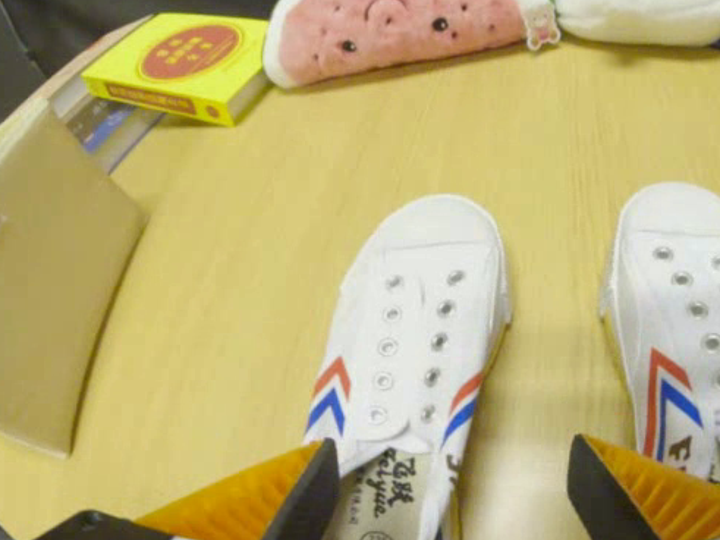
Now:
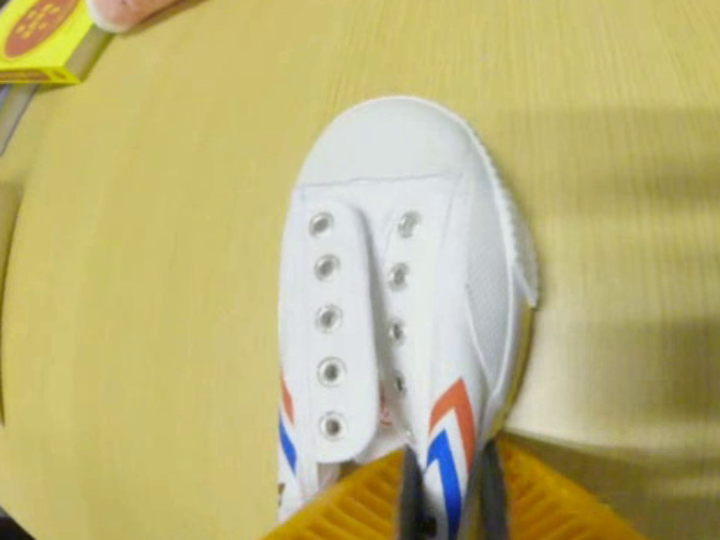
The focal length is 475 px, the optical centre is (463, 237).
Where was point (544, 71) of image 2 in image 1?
out of view
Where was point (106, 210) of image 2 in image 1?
[306, 245]
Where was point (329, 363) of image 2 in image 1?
[703, 348]
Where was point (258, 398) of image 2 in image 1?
[559, 415]
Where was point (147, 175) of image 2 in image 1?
[369, 219]
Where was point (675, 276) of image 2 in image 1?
out of view
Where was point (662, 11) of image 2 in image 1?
out of view
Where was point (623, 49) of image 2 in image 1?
out of view
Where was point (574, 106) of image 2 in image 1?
out of view
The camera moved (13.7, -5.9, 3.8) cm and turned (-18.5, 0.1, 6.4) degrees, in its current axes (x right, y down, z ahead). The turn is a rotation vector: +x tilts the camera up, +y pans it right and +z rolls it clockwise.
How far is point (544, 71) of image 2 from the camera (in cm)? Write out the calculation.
In image 1: out of view, so can't triangulate
Depth ~ 21.3 cm
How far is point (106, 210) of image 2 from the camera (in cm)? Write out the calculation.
In image 1: (306, 245)
Lens distortion: too large to triangulate
Depth ~ 25.9 cm
